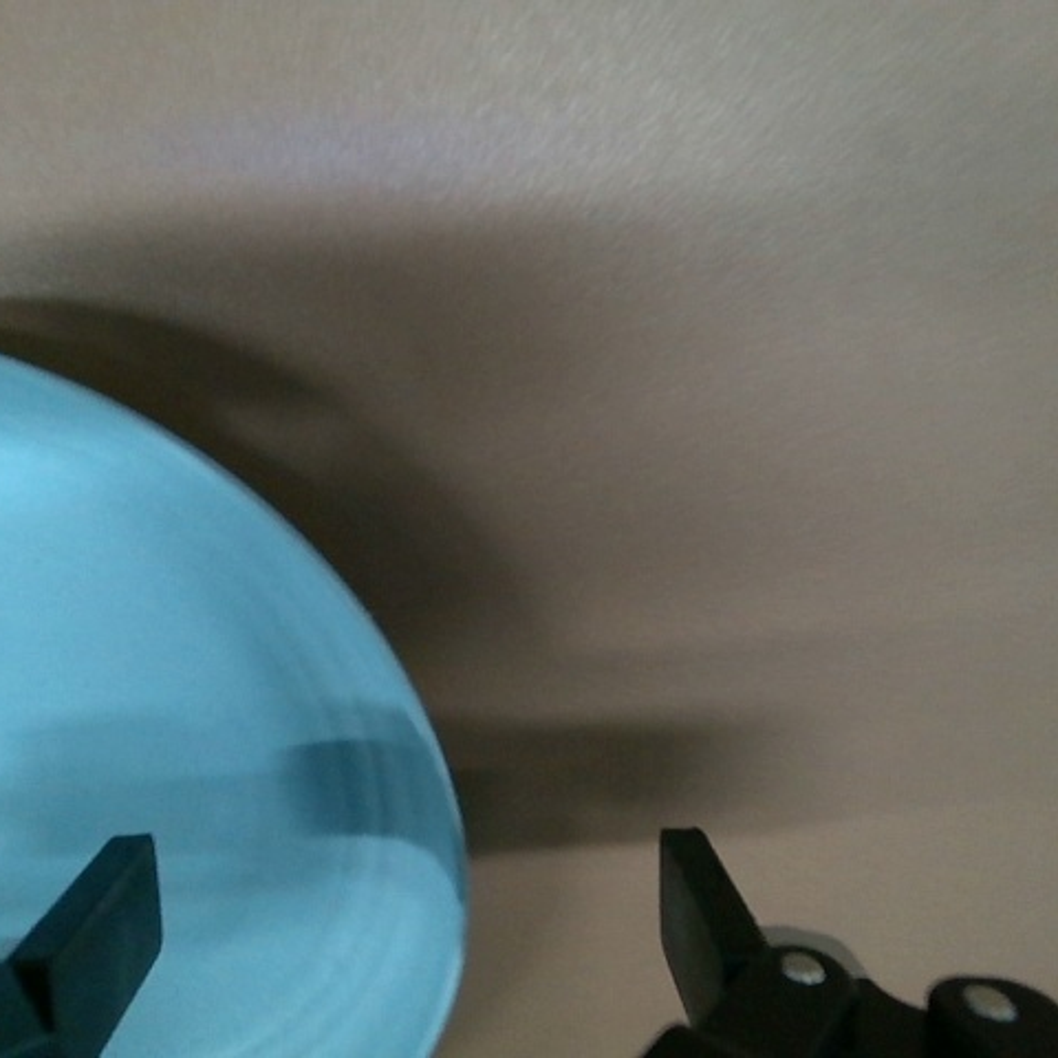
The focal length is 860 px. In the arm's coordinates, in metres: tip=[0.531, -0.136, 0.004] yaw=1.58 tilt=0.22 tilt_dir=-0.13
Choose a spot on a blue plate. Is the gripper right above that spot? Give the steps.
Blue plate: pixel (45, 660)
Where the gripper would land: (413, 831)
Gap right in the image ≈ -0.071 m
Gap up in the image ≈ 0.035 m
Image right, in the arm's axes = (cos(yaw), sin(yaw)) = (cos(1.58), sin(1.58)) = (-0.009, 1.000)
Image up, in the arm's axes = (-sin(yaw), cos(yaw)) = (-1.000, -0.009)
Move = gap right × image right + gap up × image up = -0.071 × (-0.009, 1.000) + 0.035 × (-1.000, -0.009) = (-0.034, -0.071) m
New position = tip + move = (0.531, -0.136) + (-0.034, -0.071) = (0.497, -0.207) m
Distance to move = √((-0.034)² + (-0.071)²) = 0.079 m
Lined up (within 0.02 m)? 0.079 ≥ 0.02, so no
